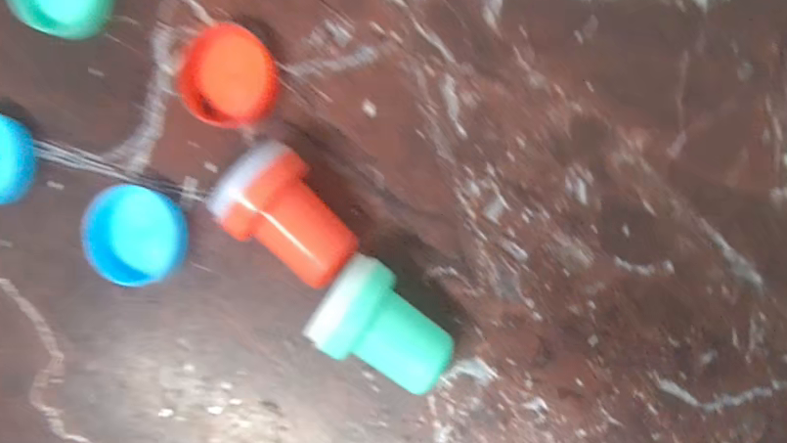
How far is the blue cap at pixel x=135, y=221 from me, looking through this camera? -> 19.3 cm.
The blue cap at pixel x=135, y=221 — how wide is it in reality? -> 3.0 cm.
